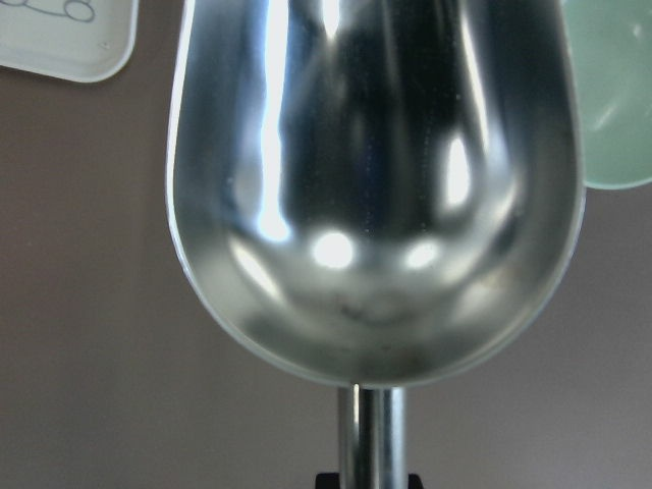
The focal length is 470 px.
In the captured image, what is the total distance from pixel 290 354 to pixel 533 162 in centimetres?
10.4

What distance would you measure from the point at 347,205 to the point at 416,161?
2.5 cm

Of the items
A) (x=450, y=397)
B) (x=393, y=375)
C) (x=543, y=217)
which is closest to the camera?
(x=393, y=375)

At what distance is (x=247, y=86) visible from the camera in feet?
0.466

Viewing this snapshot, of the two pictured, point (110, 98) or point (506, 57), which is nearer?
point (506, 57)

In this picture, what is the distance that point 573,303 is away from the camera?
375 millimetres

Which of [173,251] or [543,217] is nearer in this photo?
[543,217]

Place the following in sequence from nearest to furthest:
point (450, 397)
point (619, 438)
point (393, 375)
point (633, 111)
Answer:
1. point (393, 375)
2. point (633, 111)
3. point (450, 397)
4. point (619, 438)

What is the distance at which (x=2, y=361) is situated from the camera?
0.362 m

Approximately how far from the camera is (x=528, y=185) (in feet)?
0.521

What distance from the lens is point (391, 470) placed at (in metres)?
0.115

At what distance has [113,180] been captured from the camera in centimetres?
32.0

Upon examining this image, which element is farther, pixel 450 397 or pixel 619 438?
pixel 619 438

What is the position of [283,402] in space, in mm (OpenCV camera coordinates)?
(-36, 133, 391)

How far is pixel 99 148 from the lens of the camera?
1.024ft

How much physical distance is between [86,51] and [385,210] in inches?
9.83

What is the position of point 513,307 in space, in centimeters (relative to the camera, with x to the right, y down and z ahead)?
(6.1, 2.1, 15.5)

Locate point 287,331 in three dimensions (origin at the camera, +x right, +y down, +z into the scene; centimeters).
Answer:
(-1.2, 2.6, 14.0)

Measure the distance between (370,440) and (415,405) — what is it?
0.999 feet

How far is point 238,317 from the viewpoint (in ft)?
0.467

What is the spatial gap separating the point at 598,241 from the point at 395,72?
0.951 ft

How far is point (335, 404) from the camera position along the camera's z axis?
395mm

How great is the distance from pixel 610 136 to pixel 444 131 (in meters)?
0.251
